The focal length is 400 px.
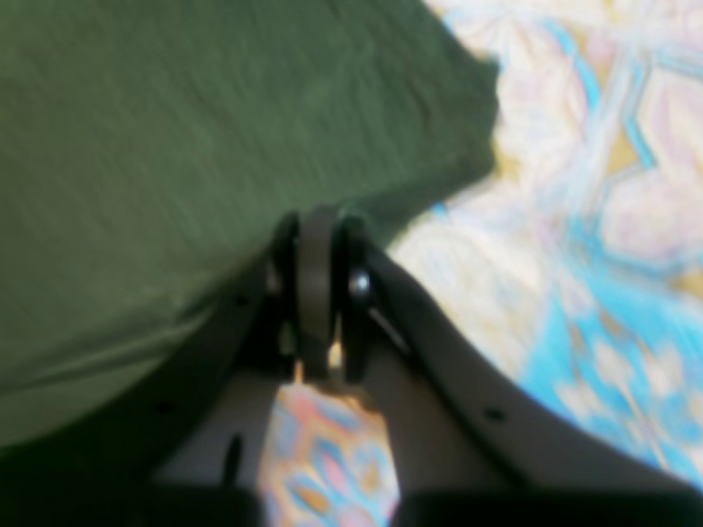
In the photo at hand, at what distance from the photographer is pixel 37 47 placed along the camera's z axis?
225 millimetres

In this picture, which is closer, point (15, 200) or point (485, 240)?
point (485, 240)

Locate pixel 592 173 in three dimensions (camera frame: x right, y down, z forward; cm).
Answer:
(9.6, -3.6, 16.7)

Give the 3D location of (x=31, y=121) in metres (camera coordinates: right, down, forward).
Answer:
(-0.190, -0.085, 0.225)

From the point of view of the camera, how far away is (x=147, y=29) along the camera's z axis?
21.0 cm

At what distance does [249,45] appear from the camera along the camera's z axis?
0.651ft

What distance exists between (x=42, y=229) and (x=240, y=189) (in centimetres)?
11.9

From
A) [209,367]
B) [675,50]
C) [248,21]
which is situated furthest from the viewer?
[248,21]

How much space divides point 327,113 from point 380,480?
0.557 ft

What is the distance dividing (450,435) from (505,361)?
0.120m

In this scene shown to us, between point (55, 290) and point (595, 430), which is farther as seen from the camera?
point (55, 290)

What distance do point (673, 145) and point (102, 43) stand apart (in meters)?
0.281

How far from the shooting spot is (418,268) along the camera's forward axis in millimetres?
179

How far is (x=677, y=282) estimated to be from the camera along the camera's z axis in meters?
0.160

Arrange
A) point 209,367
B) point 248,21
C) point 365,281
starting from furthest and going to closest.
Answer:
point 248,21, point 365,281, point 209,367

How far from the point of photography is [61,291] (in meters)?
0.202

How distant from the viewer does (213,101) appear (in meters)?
0.202

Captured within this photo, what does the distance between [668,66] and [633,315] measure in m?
0.098

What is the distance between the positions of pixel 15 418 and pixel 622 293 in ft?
0.992

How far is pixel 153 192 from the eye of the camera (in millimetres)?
206

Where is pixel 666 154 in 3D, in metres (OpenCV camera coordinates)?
(0.121, -0.042, 0.162)

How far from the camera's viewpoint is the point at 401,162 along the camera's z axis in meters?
0.182

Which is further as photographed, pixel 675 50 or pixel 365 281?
pixel 675 50
